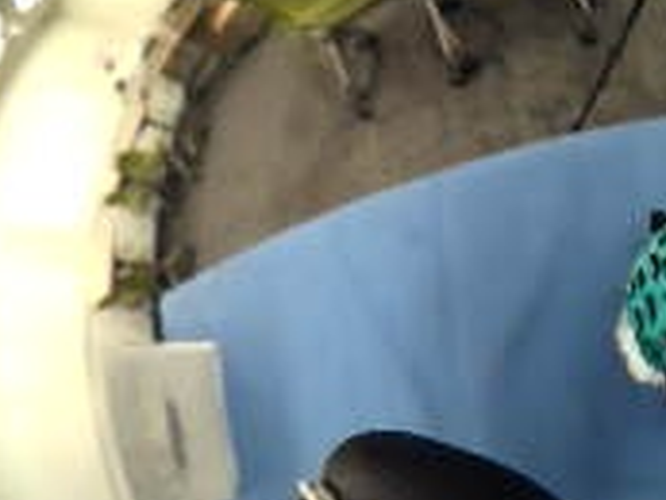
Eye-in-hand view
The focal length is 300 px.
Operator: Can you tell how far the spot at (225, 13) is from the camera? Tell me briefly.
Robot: In camera coordinates, the spot at (225, 13) has a depth of 90.1 cm.
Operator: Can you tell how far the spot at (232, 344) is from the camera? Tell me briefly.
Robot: In camera coordinates, the spot at (232, 344) has a depth of 38.2 cm.
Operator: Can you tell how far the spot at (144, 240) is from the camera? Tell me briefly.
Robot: In camera coordinates, the spot at (144, 240) has a depth of 265.7 cm.
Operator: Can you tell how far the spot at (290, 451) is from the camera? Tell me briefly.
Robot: In camera coordinates, the spot at (290, 451) has a depth of 29.4 cm.
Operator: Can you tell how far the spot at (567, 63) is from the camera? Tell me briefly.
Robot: In camera coordinates, the spot at (567, 63) has a depth of 65.9 cm.
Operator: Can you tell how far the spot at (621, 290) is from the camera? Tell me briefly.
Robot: In camera coordinates, the spot at (621, 290) has a depth of 12.6 cm.
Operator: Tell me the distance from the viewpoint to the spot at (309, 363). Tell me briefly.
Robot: Relative to the camera, the spot at (309, 363) sits at a depth of 28.6 cm.
